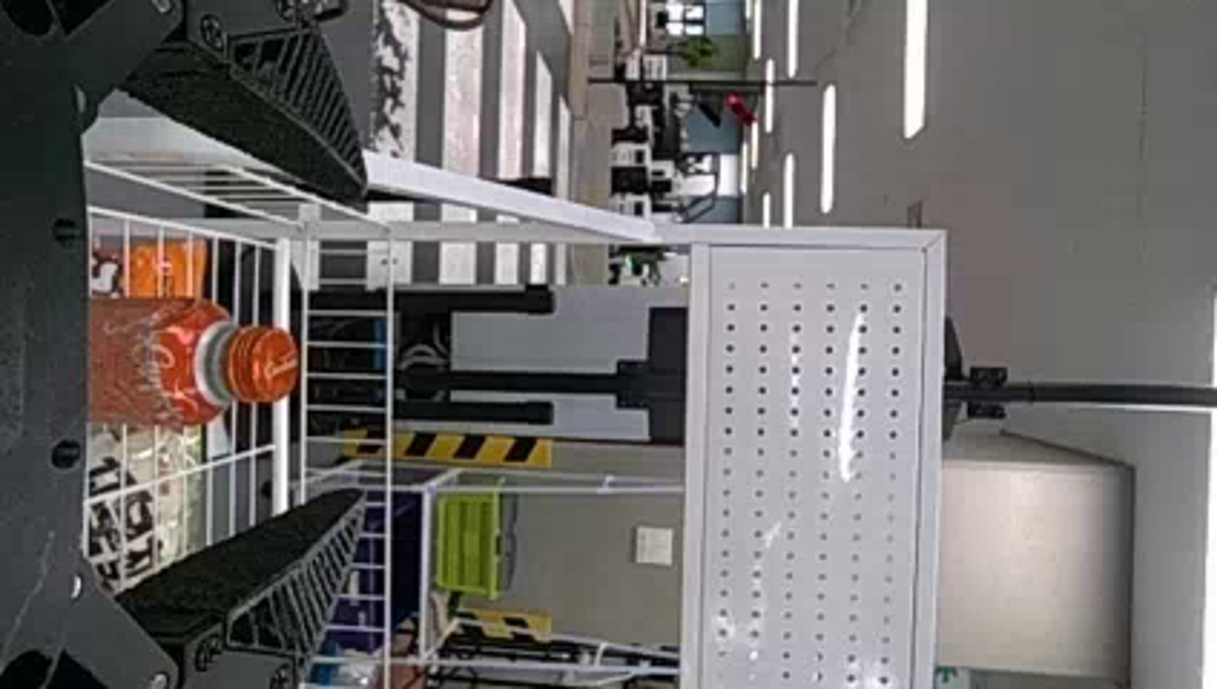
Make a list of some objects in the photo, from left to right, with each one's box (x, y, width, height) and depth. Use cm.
orange bottle: [89, 299, 210, 129], 28.4 cm
orange snack package: [126, 241, 81, 58], 54.2 cm
green plastic crate: [436, 494, 66, 106], 189.6 cm
white perforated metal panel: [686, 247, 255, 442], 47.7 cm

